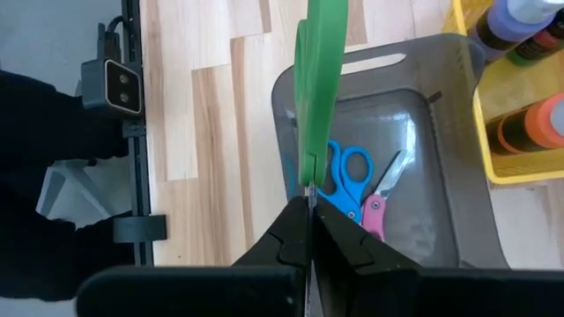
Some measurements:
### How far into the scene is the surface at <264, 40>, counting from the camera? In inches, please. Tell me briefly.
Approximately 11.3 inches.

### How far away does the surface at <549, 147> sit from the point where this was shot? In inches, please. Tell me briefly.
Depth: 7.1 inches.

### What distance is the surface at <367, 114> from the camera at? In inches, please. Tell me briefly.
Roughly 10.4 inches from the viewpoint.

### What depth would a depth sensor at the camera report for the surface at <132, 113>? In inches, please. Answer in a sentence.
Its depth is about 11.0 inches.

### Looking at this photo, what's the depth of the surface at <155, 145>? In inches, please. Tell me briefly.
11.7 inches from the camera.

